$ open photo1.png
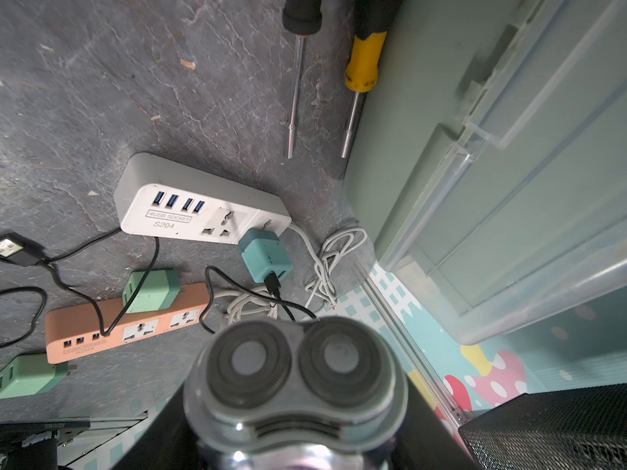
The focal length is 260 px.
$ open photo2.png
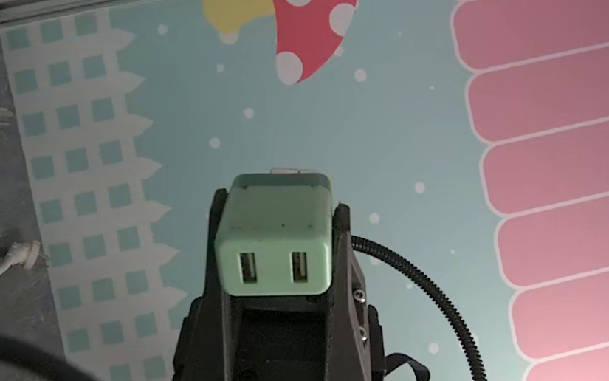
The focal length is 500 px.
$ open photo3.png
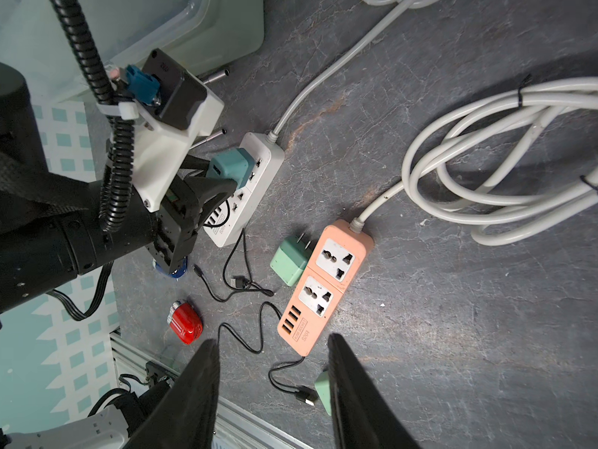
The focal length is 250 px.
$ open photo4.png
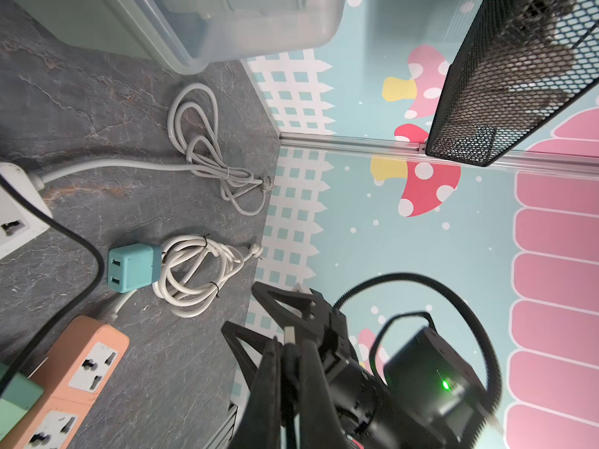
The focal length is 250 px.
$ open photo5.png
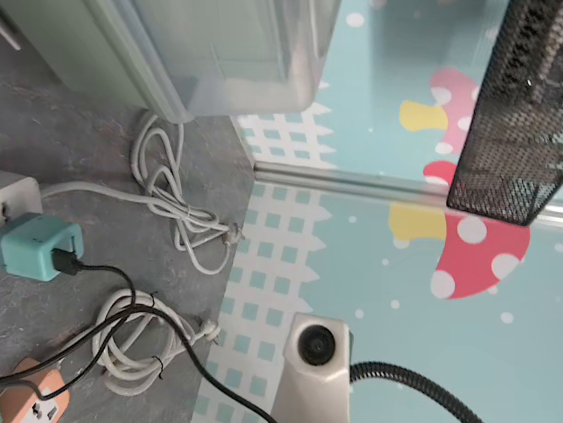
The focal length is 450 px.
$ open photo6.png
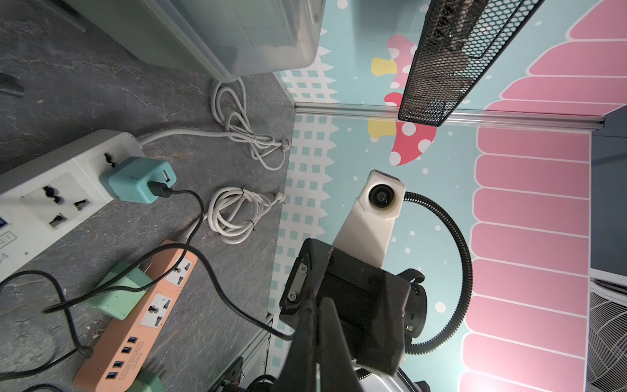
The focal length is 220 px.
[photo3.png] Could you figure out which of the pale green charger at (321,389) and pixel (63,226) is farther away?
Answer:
the pale green charger at (321,389)
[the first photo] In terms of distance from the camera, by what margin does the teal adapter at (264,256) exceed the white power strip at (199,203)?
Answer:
46mm
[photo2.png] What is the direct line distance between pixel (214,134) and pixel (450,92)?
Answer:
357mm
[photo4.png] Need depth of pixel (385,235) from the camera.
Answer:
699mm
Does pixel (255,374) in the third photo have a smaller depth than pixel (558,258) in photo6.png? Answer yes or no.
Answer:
yes
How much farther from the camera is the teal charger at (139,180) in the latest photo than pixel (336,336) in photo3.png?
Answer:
103mm
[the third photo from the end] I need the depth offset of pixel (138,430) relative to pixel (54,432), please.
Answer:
135mm
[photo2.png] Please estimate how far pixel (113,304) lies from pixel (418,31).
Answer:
590mm
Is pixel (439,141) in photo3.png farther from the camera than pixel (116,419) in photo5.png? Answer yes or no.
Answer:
no
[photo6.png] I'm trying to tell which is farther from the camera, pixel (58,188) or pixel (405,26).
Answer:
pixel (405,26)
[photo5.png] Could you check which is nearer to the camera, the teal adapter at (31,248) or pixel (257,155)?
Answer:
the teal adapter at (31,248)
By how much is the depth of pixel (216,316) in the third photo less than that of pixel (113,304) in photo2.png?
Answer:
308mm
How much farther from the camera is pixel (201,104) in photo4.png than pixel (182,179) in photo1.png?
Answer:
168mm
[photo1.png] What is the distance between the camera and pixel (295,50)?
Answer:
185mm
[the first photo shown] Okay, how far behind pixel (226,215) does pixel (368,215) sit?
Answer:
65mm
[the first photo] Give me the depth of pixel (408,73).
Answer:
188mm
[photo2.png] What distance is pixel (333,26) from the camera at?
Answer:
763mm
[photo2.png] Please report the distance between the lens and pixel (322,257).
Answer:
170mm
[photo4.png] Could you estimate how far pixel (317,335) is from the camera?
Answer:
232mm
